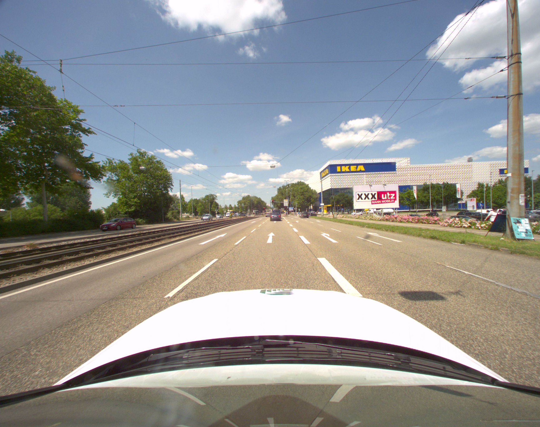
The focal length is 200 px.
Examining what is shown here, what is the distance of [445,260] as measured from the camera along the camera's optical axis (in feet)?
19.8

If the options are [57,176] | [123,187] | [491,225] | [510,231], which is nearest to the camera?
[510,231]

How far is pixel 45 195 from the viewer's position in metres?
23.5

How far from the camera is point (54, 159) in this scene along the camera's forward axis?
2489cm

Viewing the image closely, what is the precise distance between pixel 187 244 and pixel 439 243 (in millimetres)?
12007

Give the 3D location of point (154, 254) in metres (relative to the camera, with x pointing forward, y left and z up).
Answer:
(7.83, 4.64, -1.61)

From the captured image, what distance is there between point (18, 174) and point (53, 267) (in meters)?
24.4

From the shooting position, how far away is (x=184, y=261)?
6381 millimetres

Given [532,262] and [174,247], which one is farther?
[174,247]

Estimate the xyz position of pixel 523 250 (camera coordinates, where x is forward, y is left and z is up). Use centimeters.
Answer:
(667, -826, -124)

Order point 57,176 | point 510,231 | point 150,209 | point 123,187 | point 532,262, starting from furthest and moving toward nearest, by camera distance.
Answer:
point 150,209 → point 123,187 → point 57,176 → point 510,231 → point 532,262

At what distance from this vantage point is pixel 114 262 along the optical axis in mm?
6628

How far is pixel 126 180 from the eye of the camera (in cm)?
3774

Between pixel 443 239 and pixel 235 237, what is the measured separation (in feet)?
35.4

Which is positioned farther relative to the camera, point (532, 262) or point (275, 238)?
point (275, 238)

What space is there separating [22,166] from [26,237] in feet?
24.7

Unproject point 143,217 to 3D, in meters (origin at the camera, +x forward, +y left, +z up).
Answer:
(41.35, 26.74, -0.99)

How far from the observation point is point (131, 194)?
36555 millimetres

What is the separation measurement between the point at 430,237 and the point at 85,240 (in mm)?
20600

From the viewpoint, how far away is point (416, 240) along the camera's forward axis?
1019 cm

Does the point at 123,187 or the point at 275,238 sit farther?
the point at 123,187

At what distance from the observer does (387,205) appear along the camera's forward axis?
36.3 m

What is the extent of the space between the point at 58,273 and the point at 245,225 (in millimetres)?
19291
